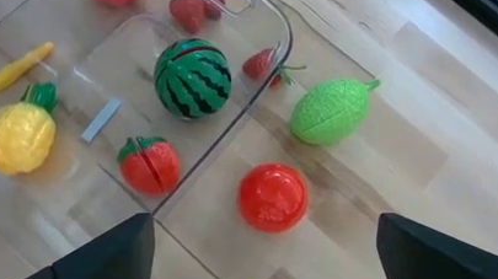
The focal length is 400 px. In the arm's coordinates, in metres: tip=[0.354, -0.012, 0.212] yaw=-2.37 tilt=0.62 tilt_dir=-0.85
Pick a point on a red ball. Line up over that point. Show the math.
Red ball: at (272, 200)
Where the gripper would land: (243, 255)
Gap right in the picture ≈ 0.019 m
Gap up in the picture ≈ 0.038 m
Picture right, in the arm's axes = (cos(yaw), sin(yaw)) = (cos(-2.37), sin(-2.37)) = (-0.717, -0.697)
Picture up, in the arm's axes = (-sin(yaw), cos(yaw)) = (0.697, -0.717)
Move = gap right × picture right + gap up × picture up = 0.019 × (-0.717, -0.697) + 0.038 × (0.697, -0.717) = (0.013, -0.040) m
Target = tip + move = (0.354, -0.012) + (0.013, -0.040) = (0.367, -0.052) m
Length of the move = √(0.013² + (-0.040)²) = 0.042 m
Lined up before the move (within 0.02 m)? 0.042 ≥ 0.02, so no
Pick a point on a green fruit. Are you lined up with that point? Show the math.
Green fruit: at (330, 113)
Where the gripper would land: (243, 255)
Gap right in the picture ≈ 0.065 m
Gap up in the picture ≈ 0.107 m
Picture right, in the arm's axes = (cos(yaw), sin(yaw)) = (cos(-2.37), sin(-2.37)) = (-0.717, -0.697)
Picture up, in the arm's axes = (-sin(yaw), cos(yaw)) = (0.697, -0.717)
Move = gap right × picture right + gap up × picture up = 0.065 × (-0.717, -0.697) + 0.107 × (0.697, -0.717) = (0.028, -0.122) m
Target = tip + move = (0.354, -0.012) + (0.028, -0.122) = (0.382, -0.134) m
Length of the move = √(0.028² + (-0.122)²) = 0.125 m
Lined up (within 0.02 m)? 0.125 ≥ 0.02, so no
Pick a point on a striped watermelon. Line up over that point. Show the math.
Striped watermelon: at (189, 73)
Where the gripper would land: (243, 255)
Gap right in the picture ≈ -0.044 m
Gap up in the picture ≈ 0.130 m
Picture right, in the arm's axes = (cos(yaw), sin(yaw)) = (cos(-2.37), sin(-2.37)) = (-0.717, -0.697)
Picture up, in the arm's axes = (-sin(yaw), cos(yaw)) = (0.697, -0.717)
Move = gap right × picture right + gap up × picture up = -0.044 × (-0.717, -0.697) + 0.130 × (0.697, -0.717) = (0.122, -0.063) m
Target = tip + move = (0.354, -0.012) + (0.122, -0.063) = (0.476, -0.075) m
Length of the move = √(0.122² + (-0.063)²) = 0.137 m
Lined up before the move (within 0.02 m)? 0.137 ≥ 0.02, so no
